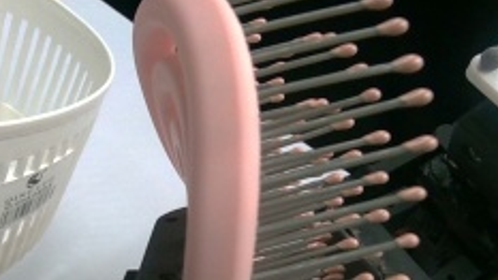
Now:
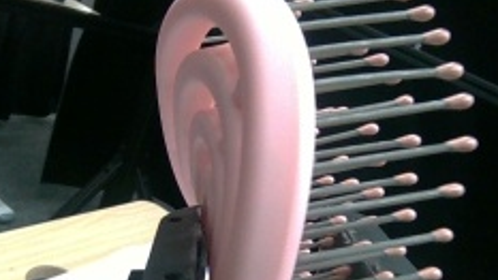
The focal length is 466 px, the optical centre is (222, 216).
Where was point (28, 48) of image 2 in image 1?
out of view
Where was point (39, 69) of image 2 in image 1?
out of view
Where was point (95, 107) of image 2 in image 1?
out of view
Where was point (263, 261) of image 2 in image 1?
moved
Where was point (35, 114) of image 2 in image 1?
out of view
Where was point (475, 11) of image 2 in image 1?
out of view
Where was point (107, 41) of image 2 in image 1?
out of view
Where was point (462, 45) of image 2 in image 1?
out of view
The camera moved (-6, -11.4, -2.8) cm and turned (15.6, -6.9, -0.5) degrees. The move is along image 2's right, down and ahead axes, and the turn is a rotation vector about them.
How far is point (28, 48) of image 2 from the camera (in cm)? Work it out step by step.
Same point in image 1: out of view, so can't triangulate
Depth by eye ≈ 209.7 cm
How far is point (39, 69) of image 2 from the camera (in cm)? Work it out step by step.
Same point in image 1: out of view, so can't triangulate
Depth by eye ≈ 221.1 cm
